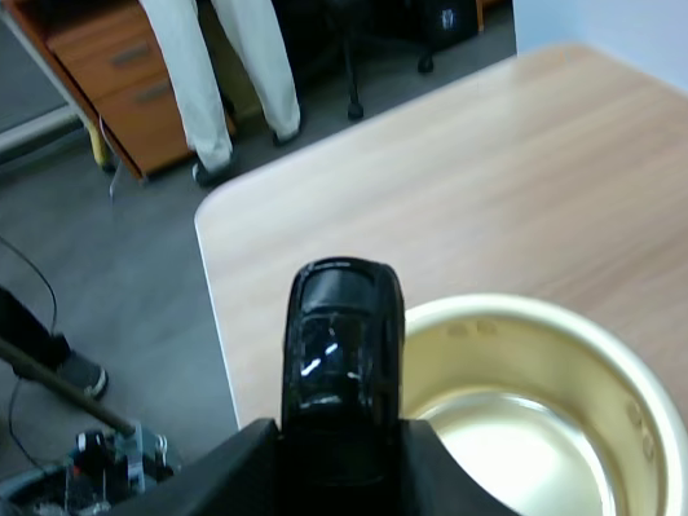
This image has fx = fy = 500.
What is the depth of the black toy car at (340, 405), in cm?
11.2
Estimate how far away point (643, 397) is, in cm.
20.5
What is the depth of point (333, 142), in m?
0.51
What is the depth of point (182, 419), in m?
1.08
